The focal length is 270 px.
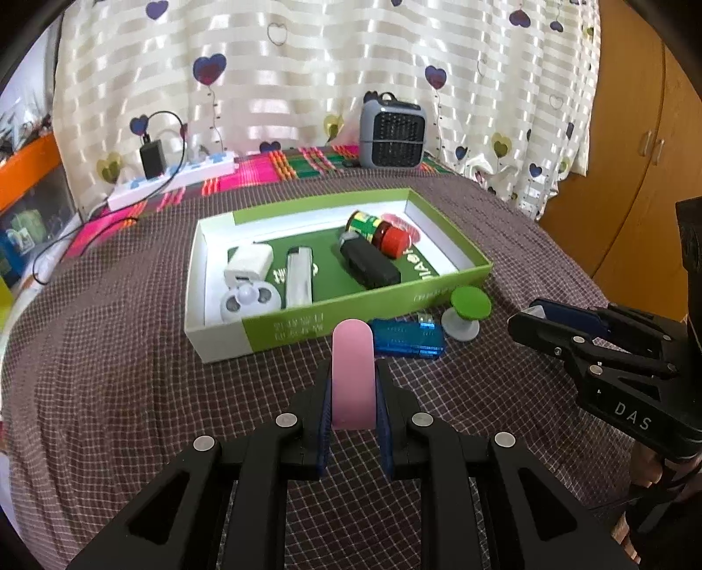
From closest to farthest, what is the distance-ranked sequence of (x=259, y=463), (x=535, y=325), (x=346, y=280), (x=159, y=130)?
(x=259, y=463) < (x=535, y=325) < (x=346, y=280) < (x=159, y=130)

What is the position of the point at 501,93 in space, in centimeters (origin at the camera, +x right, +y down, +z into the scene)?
(41.0, -55.4, 48.7)

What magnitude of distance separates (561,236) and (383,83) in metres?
0.832

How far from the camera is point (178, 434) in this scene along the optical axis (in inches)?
5.08

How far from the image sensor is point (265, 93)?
0.391m

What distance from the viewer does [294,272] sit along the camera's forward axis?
0.713ft

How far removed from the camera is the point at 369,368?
0.355 ft

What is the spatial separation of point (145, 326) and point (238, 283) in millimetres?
93

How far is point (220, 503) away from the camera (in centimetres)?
5.3

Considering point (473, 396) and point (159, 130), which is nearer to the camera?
point (473, 396)

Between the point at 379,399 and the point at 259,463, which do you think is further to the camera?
the point at 379,399

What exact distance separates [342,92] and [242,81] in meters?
0.203

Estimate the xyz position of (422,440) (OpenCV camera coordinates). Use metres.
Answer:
(0.022, 0.043, 0.071)

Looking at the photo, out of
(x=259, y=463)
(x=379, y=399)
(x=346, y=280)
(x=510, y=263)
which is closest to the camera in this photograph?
(x=259, y=463)

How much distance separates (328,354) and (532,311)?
0.142 m

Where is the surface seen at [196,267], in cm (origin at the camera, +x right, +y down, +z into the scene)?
(-12.7, -2.5, 19.7)

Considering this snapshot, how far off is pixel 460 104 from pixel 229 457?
29.84 inches

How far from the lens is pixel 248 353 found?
6.76 inches

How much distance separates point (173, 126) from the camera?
0.363m

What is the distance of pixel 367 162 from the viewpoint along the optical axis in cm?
40.9

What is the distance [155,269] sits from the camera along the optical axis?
223 millimetres

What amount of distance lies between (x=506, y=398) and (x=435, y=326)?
0.077 m

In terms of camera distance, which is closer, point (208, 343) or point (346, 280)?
point (208, 343)
